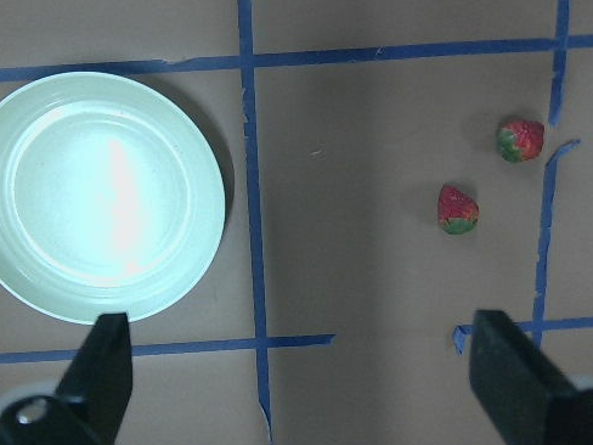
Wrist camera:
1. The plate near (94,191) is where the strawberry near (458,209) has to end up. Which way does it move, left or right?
Left.
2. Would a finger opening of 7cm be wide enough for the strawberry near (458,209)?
Yes.
